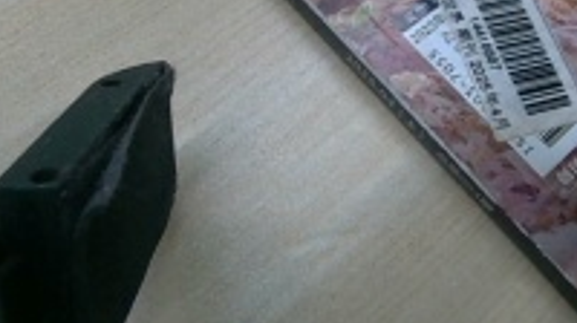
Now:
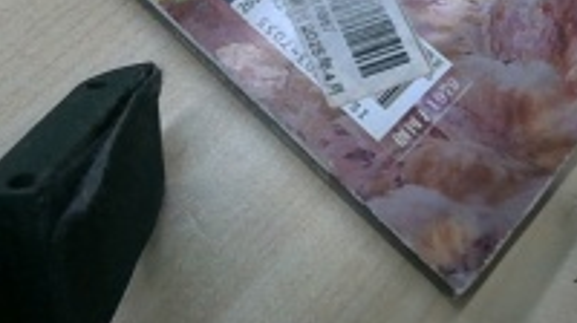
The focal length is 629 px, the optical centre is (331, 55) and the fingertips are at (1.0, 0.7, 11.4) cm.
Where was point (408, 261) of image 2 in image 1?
[562, 296]
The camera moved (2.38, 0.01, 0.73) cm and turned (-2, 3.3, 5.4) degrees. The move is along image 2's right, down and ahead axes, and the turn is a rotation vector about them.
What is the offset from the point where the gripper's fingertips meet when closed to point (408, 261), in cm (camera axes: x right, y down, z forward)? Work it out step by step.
Same point in image 1: (562, 296)
Lens distortion: small
Without the rotation = (562, 296) rotated by (2, -3.3, -5.4) degrees = (539, 246)
Parallax in x = 539 - 408 = 131 px
Pixels from centre = 539 - 331 = 208 px
Depth = (focal length * move right - pixels from centre * move ahead) / parallax = (629 * 2.38 - 208 * 0.73) / 131 = (1497.02 - 151.84) / 131 = 1345.18 / 131 = 10.3 cm
Right of the camera = (x - centre x) * depth / focal length = (408 - 331) * 10.3 / 629 = 1.3 cm
Down from the camera = (y - centre y) * depth / focal length = (261 - 55) * 10.3 / 629 = 3.4 cm
Offset = (right, down, depth) - fingertips = (1.3, 3.4, 10.3) - (1.0, 0.7, 11.4) = (0.3, 2.7, -1.1) cm
Would the fingertips close on that exact spot? no
